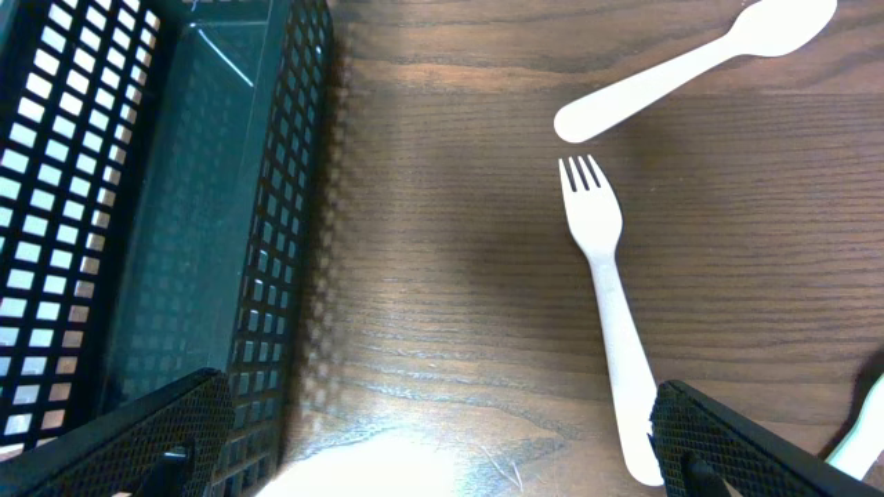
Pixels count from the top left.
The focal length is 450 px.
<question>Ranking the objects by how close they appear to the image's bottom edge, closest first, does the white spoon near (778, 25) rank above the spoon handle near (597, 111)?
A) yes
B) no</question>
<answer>B)</answer>
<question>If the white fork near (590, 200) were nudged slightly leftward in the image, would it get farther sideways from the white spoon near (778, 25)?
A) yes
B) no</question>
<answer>A)</answer>
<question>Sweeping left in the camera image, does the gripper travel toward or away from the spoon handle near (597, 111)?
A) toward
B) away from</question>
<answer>B)</answer>
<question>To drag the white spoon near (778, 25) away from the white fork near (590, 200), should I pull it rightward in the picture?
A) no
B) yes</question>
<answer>B)</answer>
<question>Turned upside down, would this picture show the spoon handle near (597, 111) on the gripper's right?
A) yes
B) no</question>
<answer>B)</answer>
